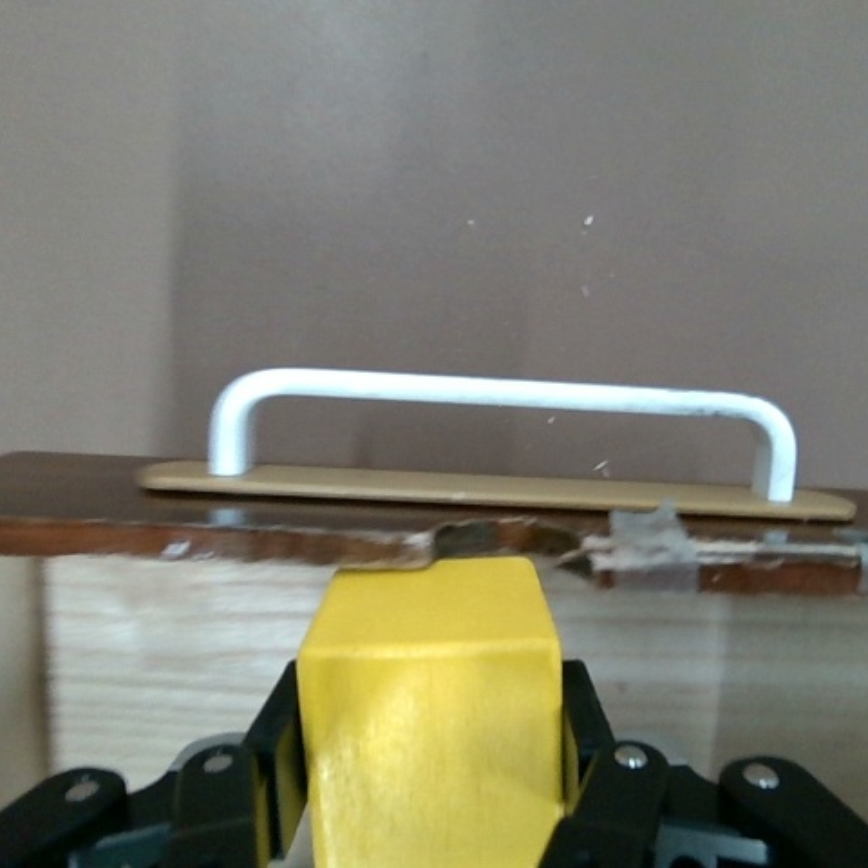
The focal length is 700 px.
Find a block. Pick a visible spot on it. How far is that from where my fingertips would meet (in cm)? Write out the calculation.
Where the fingertips would meet: pixel (437, 691), depth ≈ 16.4 cm
Block: pixel (429, 707), depth ≈ 12.9 cm
Forward = object depth - fingertip depth = 12.9 - 16.4 = -3.5 cm
Right of the fingertips ≈ 0.1 cm
Down from the fingertips ≈ -1.0 cm
Straight-line distance = √(forward² + right² + down²) = √((-3.5)² + 0.1² + (-1.0)²) = 3.6 cm
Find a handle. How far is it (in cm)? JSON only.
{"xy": [498, 391], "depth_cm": 19.3}
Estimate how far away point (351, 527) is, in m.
0.164
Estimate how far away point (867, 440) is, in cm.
35.6
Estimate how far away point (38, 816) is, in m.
0.099
